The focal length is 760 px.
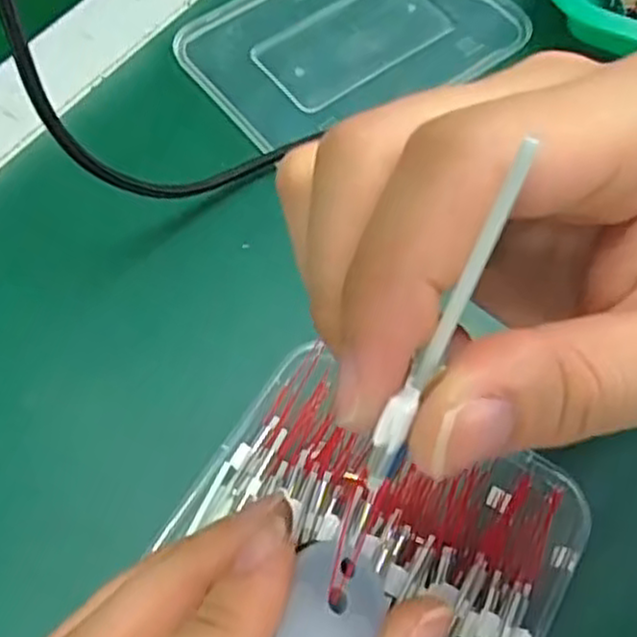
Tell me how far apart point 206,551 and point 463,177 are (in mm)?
88

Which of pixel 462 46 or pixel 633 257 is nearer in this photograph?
pixel 633 257

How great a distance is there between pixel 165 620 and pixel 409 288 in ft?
0.259

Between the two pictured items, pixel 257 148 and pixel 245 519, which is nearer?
pixel 245 519

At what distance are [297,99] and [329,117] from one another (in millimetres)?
20

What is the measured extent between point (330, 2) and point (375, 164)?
1.066ft

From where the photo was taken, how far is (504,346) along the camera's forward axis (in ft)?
0.388

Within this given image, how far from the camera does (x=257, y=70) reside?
0.388m

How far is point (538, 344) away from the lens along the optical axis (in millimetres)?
119

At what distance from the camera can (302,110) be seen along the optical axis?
0.382 meters

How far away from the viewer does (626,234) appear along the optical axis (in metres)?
0.134

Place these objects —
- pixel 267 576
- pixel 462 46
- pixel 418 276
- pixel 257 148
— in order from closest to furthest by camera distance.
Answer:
1. pixel 418 276
2. pixel 267 576
3. pixel 257 148
4. pixel 462 46

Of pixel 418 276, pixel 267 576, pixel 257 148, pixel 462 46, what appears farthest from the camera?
pixel 462 46

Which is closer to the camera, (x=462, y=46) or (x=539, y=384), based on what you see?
(x=539, y=384)

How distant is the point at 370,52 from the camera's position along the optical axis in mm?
395

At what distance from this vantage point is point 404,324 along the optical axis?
11.0 centimetres

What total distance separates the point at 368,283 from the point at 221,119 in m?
0.288

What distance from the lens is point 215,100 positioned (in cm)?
38.1

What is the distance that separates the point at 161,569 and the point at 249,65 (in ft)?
0.987

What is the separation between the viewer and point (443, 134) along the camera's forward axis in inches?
4.39

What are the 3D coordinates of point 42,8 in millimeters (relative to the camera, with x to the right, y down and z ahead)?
(-583, -656, 1580)

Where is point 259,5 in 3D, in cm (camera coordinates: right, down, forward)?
(-3.1, -16.7, 40.3)

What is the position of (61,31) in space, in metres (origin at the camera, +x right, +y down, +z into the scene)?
(-0.134, -0.149, 0.388)
